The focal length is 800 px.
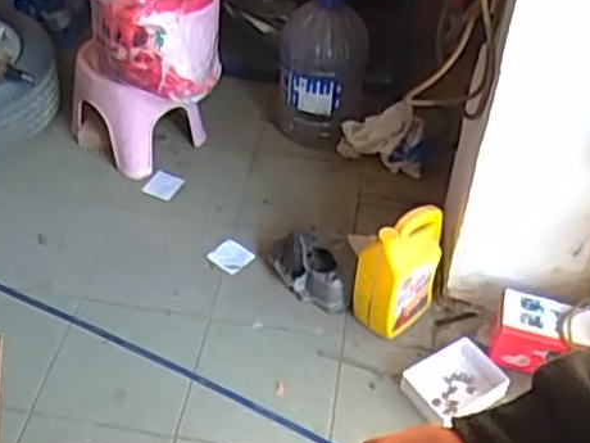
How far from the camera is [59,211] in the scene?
6.578ft

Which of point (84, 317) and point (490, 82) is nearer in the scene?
point (490, 82)

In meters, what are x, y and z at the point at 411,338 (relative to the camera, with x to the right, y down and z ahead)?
(0.260, 0.261, 1.817)

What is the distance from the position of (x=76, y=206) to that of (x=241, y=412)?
2.351 ft

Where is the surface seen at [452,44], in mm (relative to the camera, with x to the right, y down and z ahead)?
(320, -361, 1640)

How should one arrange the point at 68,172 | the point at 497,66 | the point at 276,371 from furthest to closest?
the point at 68,172 > the point at 276,371 > the point at 497,66

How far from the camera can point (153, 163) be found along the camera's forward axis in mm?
2129

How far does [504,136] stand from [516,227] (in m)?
0.206

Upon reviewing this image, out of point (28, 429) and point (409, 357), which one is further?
point (409, 357)

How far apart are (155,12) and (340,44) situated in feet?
1.675

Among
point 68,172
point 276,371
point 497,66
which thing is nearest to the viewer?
point 497,66

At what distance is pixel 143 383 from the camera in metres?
1.682

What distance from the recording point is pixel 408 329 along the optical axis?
6.000 ft

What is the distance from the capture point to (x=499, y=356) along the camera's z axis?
173.3 centimetres

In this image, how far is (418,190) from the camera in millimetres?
2235

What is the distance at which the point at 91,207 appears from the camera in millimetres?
2019

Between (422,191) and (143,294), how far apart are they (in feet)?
2.777

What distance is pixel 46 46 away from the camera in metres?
2.254

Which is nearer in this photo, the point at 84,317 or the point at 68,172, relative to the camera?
the point at 84,317

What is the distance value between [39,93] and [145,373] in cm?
86.3

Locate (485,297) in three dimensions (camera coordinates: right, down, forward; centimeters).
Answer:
(43.9, 17.4, 187.6)

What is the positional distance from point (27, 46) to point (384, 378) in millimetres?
1321

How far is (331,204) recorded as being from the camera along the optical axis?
2.092 meters
